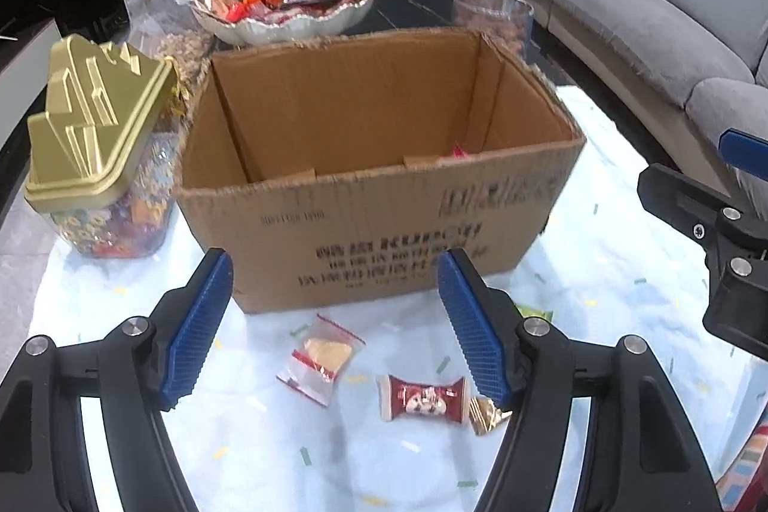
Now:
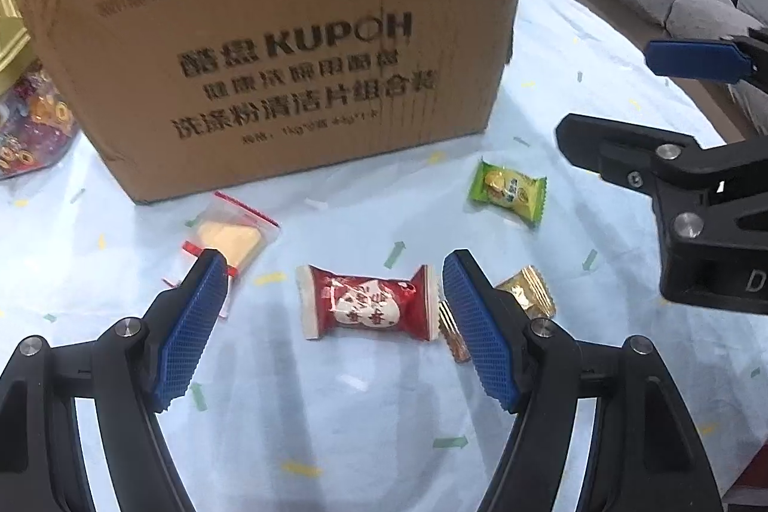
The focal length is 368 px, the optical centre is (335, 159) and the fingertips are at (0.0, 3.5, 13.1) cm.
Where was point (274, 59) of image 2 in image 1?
[384, 250]
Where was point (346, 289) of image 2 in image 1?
[413, 393]
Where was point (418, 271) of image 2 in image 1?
[458, 380]
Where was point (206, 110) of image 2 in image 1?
[326, 273]
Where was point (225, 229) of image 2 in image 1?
[326, 344]
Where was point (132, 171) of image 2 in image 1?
[252, 297]
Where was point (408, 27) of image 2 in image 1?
[478, 229]
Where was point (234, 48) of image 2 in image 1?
[358, 245]
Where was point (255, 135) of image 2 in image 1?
[355, 284]
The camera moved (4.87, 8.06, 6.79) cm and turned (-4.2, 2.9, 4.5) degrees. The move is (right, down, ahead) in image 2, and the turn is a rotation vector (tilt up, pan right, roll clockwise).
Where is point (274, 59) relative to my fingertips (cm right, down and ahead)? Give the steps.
Match in image 1: (384, 250)
Lens distortion: small
With the camera's turn undone = (384, 250) rotated by (4.2, -2.9, -4.5) degrees = (370, 218)
Disparity in y = 218 − 59 = 159 px
Pixels from centre = 218 − 159 = 59 px
Depth = (focal length × move down − pixels from centre × move ahead) ÷ disparity = (368 × 8.06 − 59 × 6.79) ÷ 159 = (2966.08 − 400.61) ÷ 159 = 2565.47 ÷ 159 = 16.1 cm
Right of the camera = (x − centre x) × depth ÷ focal length = (274 − 335) × 16.1 ÷ 368 = -2.7 cm
Down from the camera = (y − centre y) × depth ÷ focal length = (59 − 159) × 16.1 ÷ 368 = -4.4 cm
Offset = (right, down, depth) − fingertips = (-2.7, -4.4, 16.1) − (0.0, 3.5, 13.1) = (-2.7, -7.9, 3.0) cm
Between the fingers? no
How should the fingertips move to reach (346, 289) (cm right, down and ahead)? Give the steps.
Match in image 1: (413, 393)
Lens distortion: too large to triangulate
Depth ≈ 15.1 cm
Right of the camera ≈ 0.5 cm
Down from the camera ≈ 5.6 cm
Offset = (right, down, depth) − fingertips = (0.5, 5.6, 15.1) − (0.0, 3.5, 13.1) = (0.5, 2.1, 2.0) cm
Between the fingers? no
